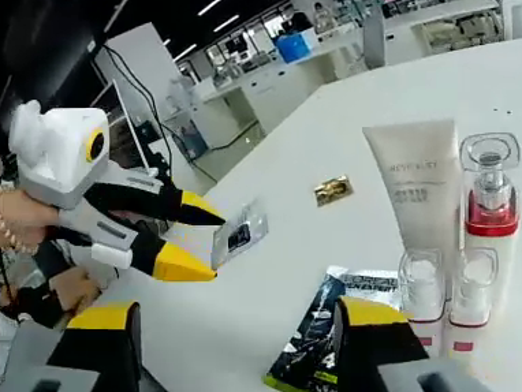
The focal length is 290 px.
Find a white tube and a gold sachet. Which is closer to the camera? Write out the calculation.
White tube: at (413, 189), depth ≈ 15.4 cm
Gold sachet: at (332, 189), depth ≈ 47.7 cm
Comparison: 15.4 < 47.7
Closer to the camera: white tube
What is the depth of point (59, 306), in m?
1.237
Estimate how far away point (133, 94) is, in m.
4.045
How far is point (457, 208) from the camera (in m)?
0.137
